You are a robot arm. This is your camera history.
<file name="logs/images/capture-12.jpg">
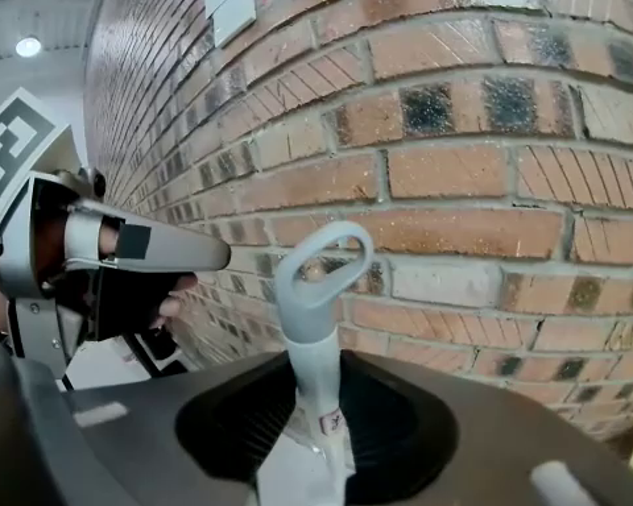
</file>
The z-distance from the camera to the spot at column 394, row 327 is 9.9 in.
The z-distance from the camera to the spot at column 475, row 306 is 7.2 in.
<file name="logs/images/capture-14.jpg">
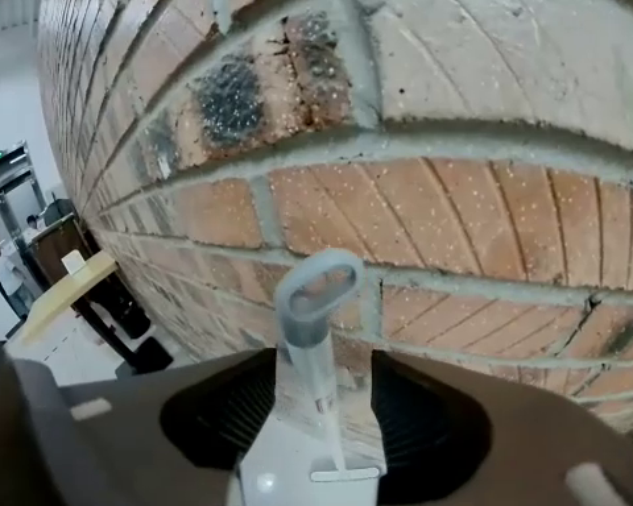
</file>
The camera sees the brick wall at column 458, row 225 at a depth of 2.6 in.
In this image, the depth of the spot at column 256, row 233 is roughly 4.9 in.
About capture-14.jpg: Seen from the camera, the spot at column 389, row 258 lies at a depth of 3.6 in.
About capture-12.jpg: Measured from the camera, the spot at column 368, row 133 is 7.2 in away.
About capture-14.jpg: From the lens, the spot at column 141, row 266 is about 15.0 in away.
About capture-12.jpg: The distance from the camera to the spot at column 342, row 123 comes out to 7.5 in.
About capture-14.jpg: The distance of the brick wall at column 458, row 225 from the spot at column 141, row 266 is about 22.0 in.
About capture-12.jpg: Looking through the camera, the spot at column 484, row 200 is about 5.8 in away.
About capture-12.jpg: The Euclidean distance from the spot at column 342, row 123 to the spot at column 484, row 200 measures 6.4 in.
